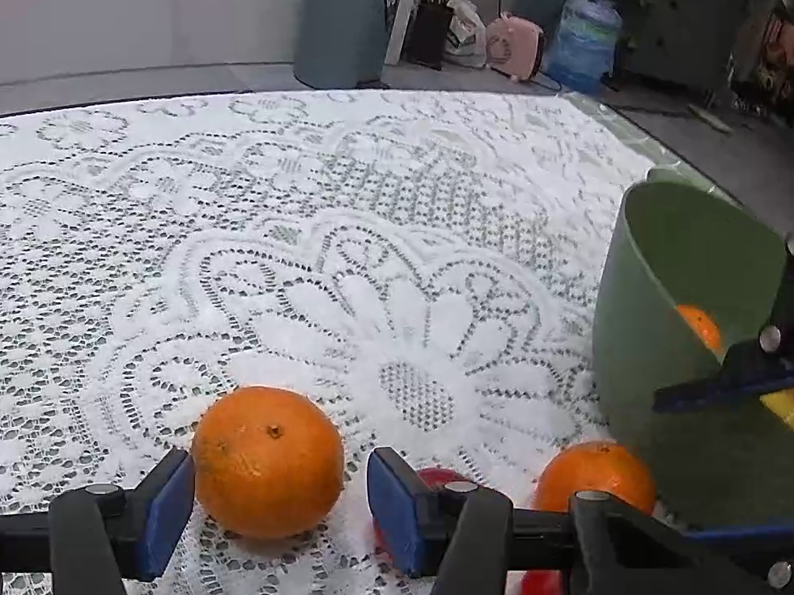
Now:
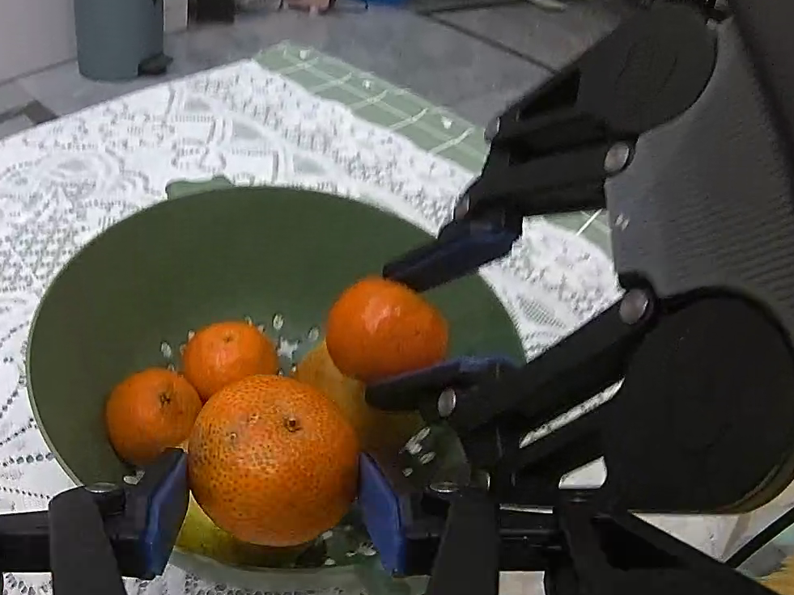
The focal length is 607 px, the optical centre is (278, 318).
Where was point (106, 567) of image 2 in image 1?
on the gripper
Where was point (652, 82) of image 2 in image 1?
out of view
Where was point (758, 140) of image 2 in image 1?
out of view
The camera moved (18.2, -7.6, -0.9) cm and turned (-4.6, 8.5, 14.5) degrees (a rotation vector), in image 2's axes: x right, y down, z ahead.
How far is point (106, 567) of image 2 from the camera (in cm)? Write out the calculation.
In image 1: it moves with the camera, so can't triangulate
Depth by eye ≈ 7.8 cm
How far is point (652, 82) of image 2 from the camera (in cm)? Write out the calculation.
In image 1: out of view, so can't triangulate
Depth by eye ≈ 12.2 cm
